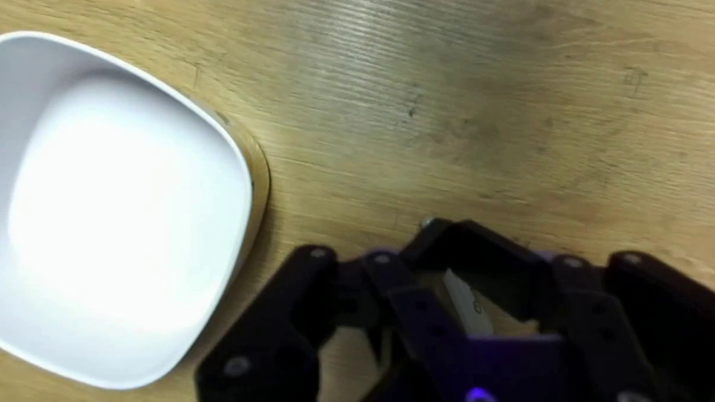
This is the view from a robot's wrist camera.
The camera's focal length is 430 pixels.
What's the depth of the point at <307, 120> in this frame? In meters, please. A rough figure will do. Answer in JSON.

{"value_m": 0.28}

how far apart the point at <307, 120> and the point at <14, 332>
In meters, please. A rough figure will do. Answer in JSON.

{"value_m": 0.21}

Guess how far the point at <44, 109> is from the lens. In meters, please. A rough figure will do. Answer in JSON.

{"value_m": 0.28}

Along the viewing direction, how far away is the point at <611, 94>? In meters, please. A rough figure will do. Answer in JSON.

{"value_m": 0.27}

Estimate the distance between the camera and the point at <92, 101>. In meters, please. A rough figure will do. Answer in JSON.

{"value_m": 0.28}

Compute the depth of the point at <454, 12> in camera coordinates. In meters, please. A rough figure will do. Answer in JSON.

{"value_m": 0.27}

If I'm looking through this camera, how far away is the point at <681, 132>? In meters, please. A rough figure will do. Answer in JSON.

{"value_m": 0.27}

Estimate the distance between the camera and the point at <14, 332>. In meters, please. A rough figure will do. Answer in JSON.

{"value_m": 0.25}

